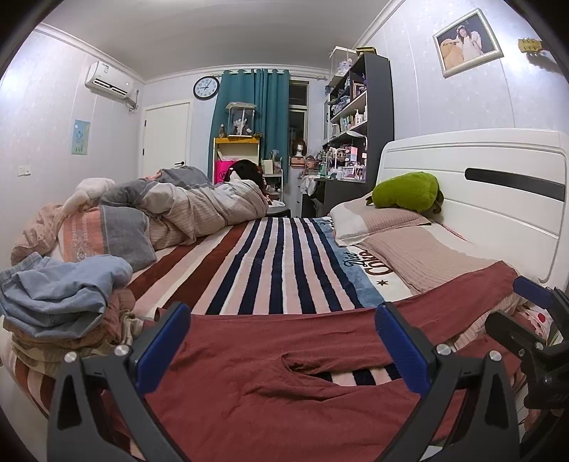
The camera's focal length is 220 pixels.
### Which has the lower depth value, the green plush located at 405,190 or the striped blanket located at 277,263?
The striped blanket is closer to the camera.

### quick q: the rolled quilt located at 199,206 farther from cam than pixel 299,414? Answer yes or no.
Yes.

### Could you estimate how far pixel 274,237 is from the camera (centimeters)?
104.3 centimeters.

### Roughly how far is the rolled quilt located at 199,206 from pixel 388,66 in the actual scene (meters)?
Estimated: 1.960 meters.

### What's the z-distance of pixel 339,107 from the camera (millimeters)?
Looks like 2145 millimeters.

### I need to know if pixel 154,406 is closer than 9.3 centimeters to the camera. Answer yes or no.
No.

